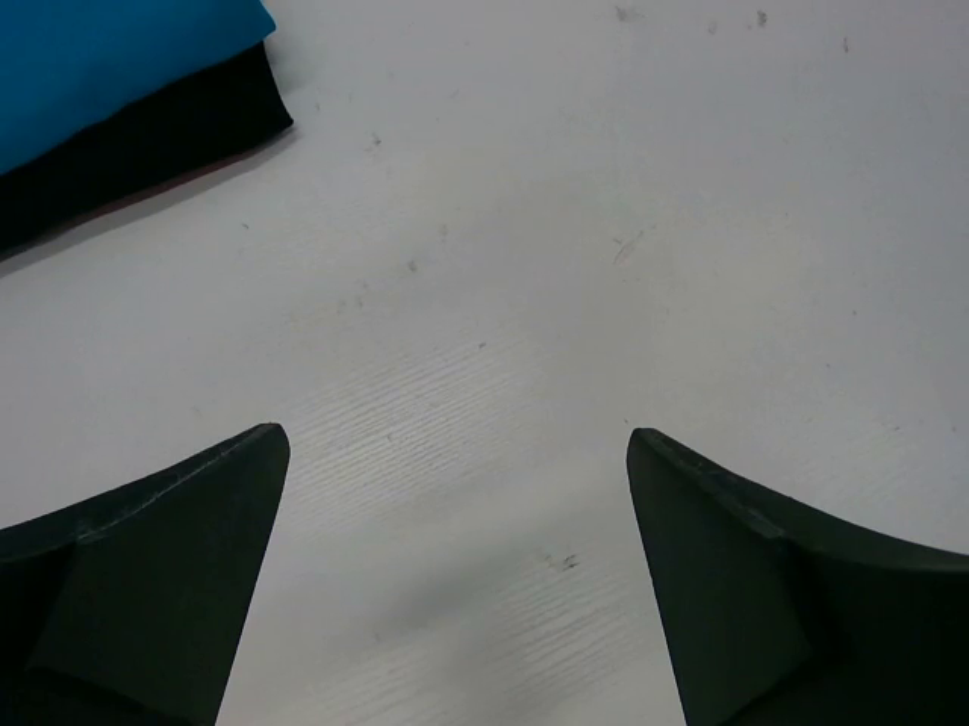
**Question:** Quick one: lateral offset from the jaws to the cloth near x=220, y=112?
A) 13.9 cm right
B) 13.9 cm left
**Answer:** B

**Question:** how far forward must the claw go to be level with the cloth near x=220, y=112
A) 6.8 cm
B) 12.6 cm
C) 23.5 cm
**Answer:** C

